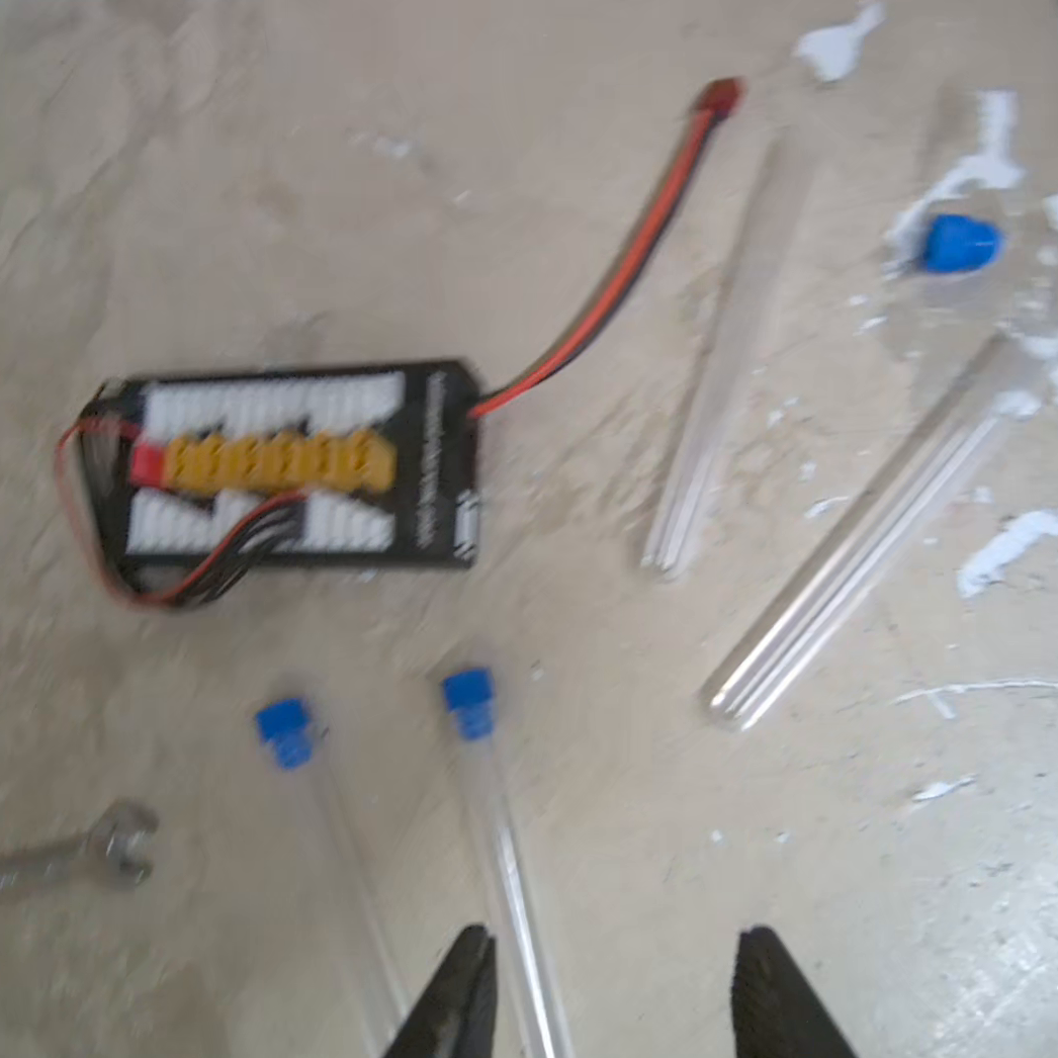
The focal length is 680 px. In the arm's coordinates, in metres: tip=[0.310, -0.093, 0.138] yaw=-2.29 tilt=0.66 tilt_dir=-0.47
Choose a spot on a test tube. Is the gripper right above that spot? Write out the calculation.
Test tube: at (468, 687)
Going straight down, the gripper lands at: (693, 820)
Gap right in the image ≈ -0.071 m
Gap up in the image ≈ 0.040 m
Image right, in the arm's axes = (cos(yaw), sin(yaw)) = (cos(-2.29), sin(-2.29)) = (-0.659, -0.752)
Image up, in the arm's axes = (-sin(yaw), cos(yaw)) = (0.752, -0.659)
Move = gap right · image right + gap up · image up = -0.071 · (-0.659, -0.752) + 0.040 · (0.752, -0.659) = (0.077, 0.027) m
New position = tip + move = (0.310, -0.093) + (0.077, 0.027) = (0.387, -0.066) m
Length of the move = √(0.077² + 0.027²) = 0.082 m
Lined up (within 0.02 m)? 0.082 ≥ 0.02, so no
